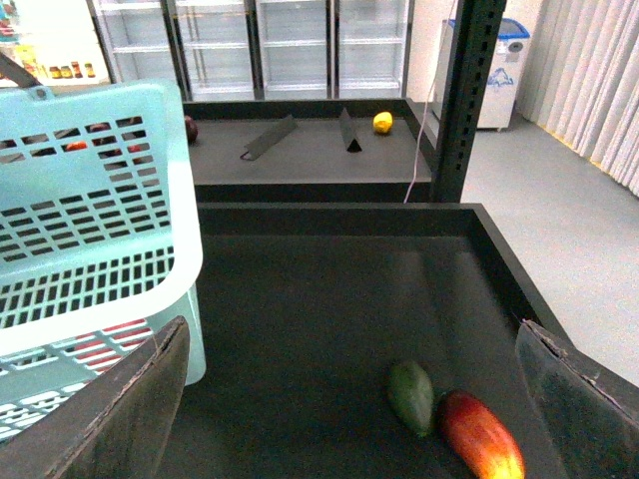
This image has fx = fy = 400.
Input: What is the depth gap between the gripper fingertips and the dull green oval fruit at column 411, row 396, along the approach direction only?
Output: Around 24.9 centimeters.
Input: Identify whether the red-yellow fruit at column 480, row 436 is left or right of the gripper in the image.
Output: Right.
Input: Which way must you shift to be aligned with the dull green oval fruit at column 411, row 396: left or right?
Output: Right.
Input: If we only count the gripper's forward direction, how far is the red-yellow fruit at column 480, row 436 from the fingertips?
Output: Around 19.2 centimeters.
Input: Teleop check: in the wrist view, should I jog up or down to line up with the red-yellow fruit at column 480, row 436, and how far?
Output: Down 32.8 centimeters.
